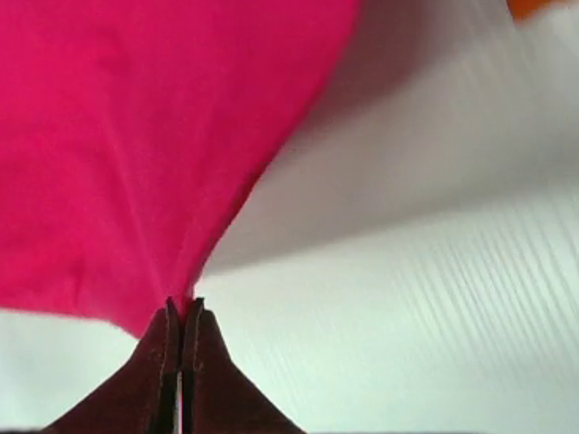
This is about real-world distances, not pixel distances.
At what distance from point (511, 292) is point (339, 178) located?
0.263ft

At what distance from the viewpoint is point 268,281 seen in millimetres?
311

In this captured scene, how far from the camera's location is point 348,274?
0.917 ft

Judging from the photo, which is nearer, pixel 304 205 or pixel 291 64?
pixel 291 64

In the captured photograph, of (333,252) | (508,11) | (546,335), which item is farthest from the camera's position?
(333,252)

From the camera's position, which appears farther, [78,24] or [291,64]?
[78,24]

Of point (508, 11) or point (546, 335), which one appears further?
point (546, 335)

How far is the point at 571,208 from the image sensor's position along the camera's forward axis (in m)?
0.22

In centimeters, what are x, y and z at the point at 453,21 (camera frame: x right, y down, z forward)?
(5.4, -6.6, 21.9)

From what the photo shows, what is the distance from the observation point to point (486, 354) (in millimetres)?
252

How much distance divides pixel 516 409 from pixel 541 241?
0.235 ft

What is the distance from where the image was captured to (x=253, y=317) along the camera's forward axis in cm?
32.6

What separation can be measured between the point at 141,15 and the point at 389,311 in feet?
0.54

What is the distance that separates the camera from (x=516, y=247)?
231 mm

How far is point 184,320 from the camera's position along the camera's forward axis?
0.13 metres

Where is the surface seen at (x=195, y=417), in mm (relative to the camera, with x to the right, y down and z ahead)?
(-13, 27, 81)

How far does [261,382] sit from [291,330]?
0.05 m

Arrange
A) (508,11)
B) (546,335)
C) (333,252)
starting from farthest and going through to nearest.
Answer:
(333,252) > (546,335) > (508,11)

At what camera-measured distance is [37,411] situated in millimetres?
549

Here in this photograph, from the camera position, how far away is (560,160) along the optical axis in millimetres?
213

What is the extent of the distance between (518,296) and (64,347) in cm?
35.7

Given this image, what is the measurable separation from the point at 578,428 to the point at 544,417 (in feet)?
0.04

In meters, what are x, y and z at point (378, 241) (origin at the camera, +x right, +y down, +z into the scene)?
(0.036, 0.010, 0.265)
